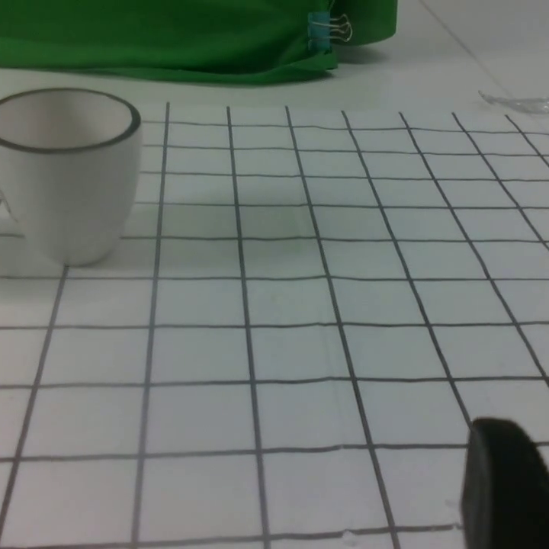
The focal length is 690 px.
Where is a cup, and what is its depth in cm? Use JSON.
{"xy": [62, 134], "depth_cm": 37.7}
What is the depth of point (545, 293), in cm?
39.2
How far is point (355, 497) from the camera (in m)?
0.272
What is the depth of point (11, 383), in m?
0.305
